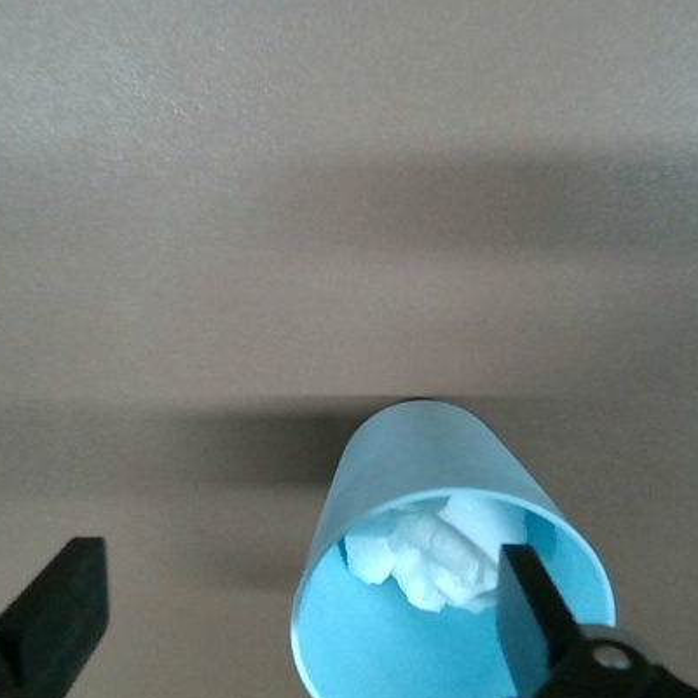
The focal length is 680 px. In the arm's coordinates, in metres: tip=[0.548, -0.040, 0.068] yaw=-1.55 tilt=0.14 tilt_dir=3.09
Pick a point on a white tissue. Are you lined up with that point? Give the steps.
White tissue: at (438, 545)
Spot straight below the gripper: (303, 580)
Error right in the image ≈ 0.037 m
Error up in the image ≈ -0.009 m, after correcting for the viewing angle (in raw pixels, the point is above the landing spot)
Image right, in the arm's axes = (cos(yaw), sin(yaw)) = (cos(-1.55), sin(-1.55)) = (0.021, -1.000)
Image up, in the arm's axes = (-sin(yaw), cos(yaw)) = (1.000, 0.021)
Move = error right · image right + error up · image up = 0.037 · (0.021, -1.000) + (-0.009) · (1.000, 0.021) = (-0.008, -0.037) m
Target = tip + move = (0.548, -0.040) + (-0.008, -0.037) = (0.540, -0.077) m
Length of the move = √((-0.008)² + (-0.037)²) = 0.038 m
Lined up (within 0.02 m)? 0.038 ≥ 0.02, so no
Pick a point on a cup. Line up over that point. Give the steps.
Cup: at (393, 667)
Spot straight below the gripper: (303, 580)
Error right in the image ≈ 0.023 m
Error up in the image ≈ -0.042 m
Image right, in the arm's axes = (cos(yaw), sin(yaw)) = (cos(-1.55), sin(-1.55)) = (0.021, -1.000)
Image up, in the arm's axes = (-sin(yaw), cos(yaw)) = (1.000, 0.021)
Move = error right · image right + error up · image up = 0.023 · (0.021, -1.000) + (-0.042) · (1.000, 0.021) = (-0.042, -0.024) m
Target = tip + move = (0.548, -0.040) + (-0.042, -0.024) = (0.506, -0.064) m
Length of the move = √((-0.042)² + (-0.024)²) = 0.048 m
Lined up to begin with (within 0.02 m)? 0.048 ≥ 0.02, so no
